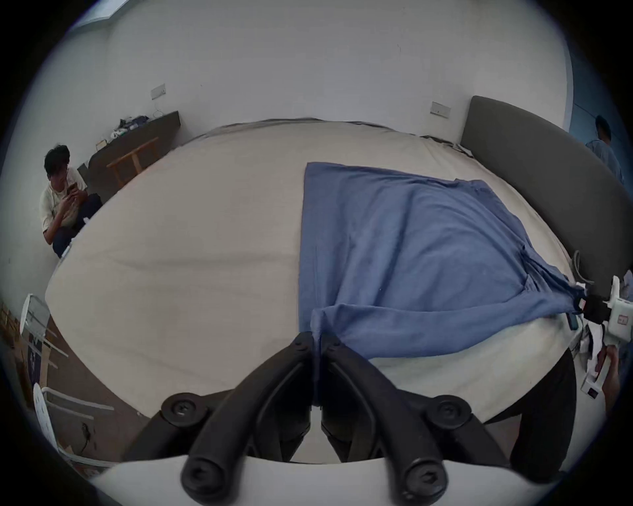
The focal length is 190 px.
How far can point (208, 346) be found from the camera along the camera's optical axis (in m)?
0.16

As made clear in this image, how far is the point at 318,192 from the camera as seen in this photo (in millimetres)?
367

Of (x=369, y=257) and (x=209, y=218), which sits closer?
(x=369, y=257)

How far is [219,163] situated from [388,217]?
21.06 inches

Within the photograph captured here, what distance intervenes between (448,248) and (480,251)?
87 millimetres

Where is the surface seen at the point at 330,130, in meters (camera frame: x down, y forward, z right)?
(-0.645, 0.841, 0.070)

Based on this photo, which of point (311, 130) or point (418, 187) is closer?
point (418, 187)

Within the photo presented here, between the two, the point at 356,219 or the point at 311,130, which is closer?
the point at 356,219

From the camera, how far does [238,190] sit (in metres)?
0.38

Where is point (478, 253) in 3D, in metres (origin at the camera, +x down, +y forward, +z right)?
(0.000, 0.262, 0.297)

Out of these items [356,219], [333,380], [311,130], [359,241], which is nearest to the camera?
[333,380]

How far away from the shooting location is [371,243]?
10.59 inches

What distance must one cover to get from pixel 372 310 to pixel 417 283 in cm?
10.6

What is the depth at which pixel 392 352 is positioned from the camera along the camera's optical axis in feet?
0.46

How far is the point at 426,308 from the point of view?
194mm

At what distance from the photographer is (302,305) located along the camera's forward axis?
201mm

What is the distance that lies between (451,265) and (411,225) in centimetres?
10.1

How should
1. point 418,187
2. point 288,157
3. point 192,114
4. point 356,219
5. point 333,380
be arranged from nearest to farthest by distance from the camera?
point 333,380
point 356,219
point 418,187
point 288,157
point 192,114

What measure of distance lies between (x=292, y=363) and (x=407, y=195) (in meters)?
0.42

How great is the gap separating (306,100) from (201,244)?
1271 millimetres

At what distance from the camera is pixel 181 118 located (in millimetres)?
987

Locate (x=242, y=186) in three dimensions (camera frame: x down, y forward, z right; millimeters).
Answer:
(-152, 388, -169)

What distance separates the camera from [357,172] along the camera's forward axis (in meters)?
0.44
